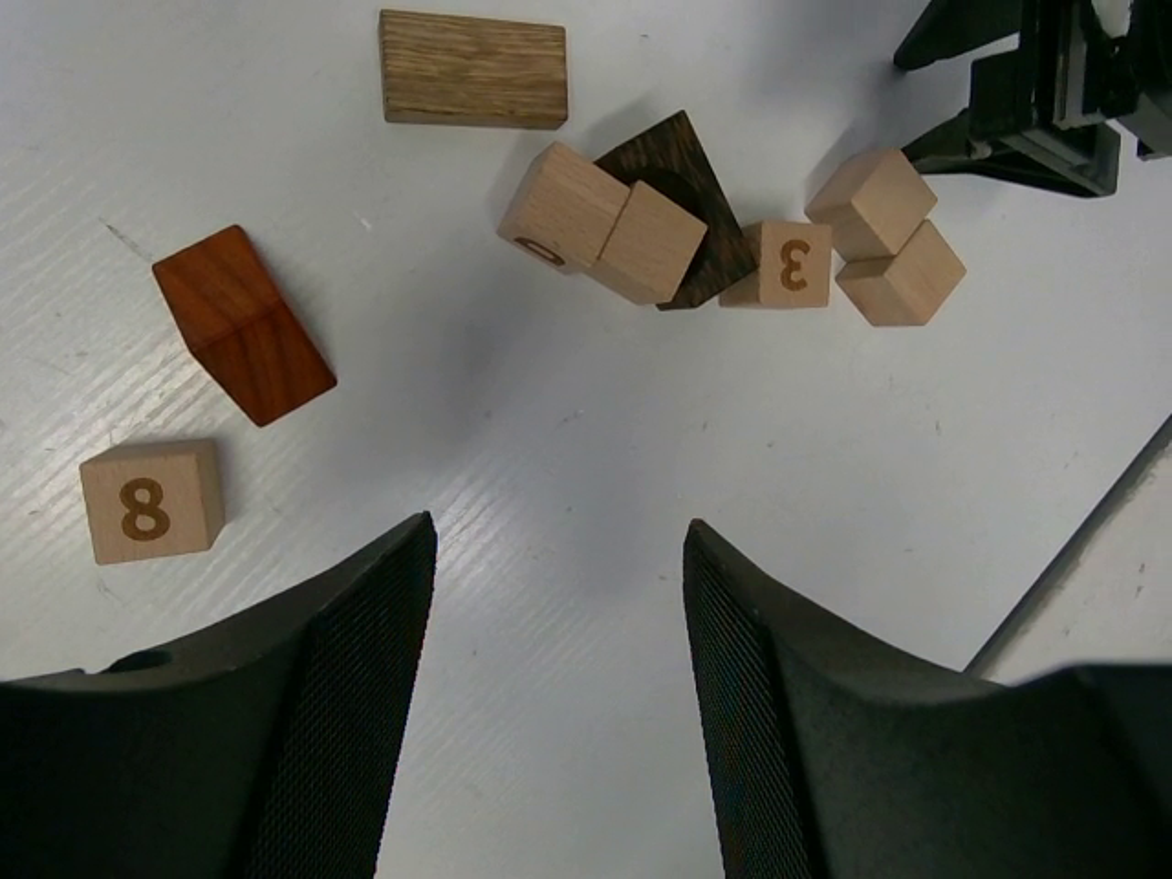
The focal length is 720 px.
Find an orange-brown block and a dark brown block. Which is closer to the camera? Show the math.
Orange-brown block: at (240, 348), depth ≈ 20.7 cm
Dark brown block: at (682, 169), depth ≈ 23.9 cm
Depths: 20.7 < 23.9
Closer: orange-brown block
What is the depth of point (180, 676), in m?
0.068
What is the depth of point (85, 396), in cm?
21.7
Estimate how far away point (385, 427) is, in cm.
24.7
